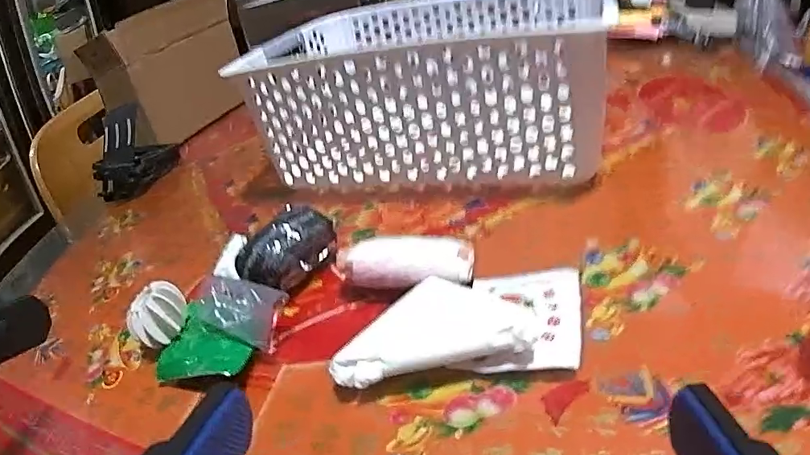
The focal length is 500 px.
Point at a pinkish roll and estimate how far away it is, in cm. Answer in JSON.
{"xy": [405, 261], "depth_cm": 27.3}
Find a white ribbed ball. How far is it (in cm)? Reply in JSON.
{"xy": [158, 313], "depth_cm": 26.0}
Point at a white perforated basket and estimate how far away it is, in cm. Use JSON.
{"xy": [433, 109], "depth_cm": 31.9}
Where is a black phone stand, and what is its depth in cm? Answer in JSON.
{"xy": [127, 157], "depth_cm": 46.9}
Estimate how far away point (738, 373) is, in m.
0.204
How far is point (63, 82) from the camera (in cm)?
115.6
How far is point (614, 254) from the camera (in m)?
0.290
